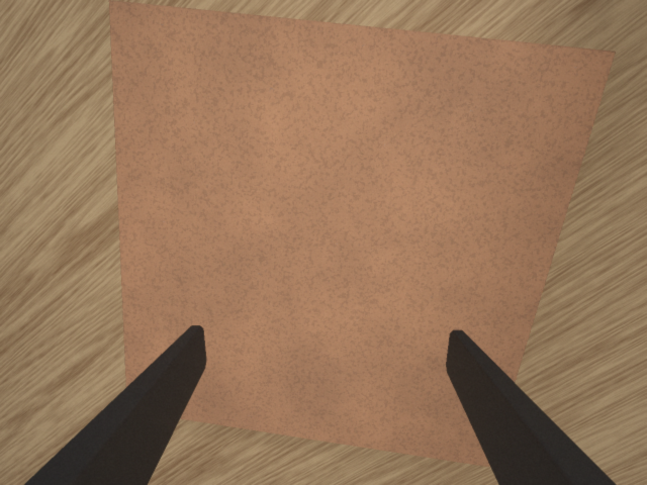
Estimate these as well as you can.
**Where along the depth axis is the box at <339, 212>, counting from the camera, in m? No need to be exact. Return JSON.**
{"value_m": 0.18}

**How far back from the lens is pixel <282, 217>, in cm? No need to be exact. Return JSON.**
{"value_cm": 19}

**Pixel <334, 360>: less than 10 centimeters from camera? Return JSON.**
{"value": false}

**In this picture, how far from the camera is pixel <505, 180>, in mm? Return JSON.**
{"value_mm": 172}

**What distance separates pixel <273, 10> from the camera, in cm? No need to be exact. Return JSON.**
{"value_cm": 18}

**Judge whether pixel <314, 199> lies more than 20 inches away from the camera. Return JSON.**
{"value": false}

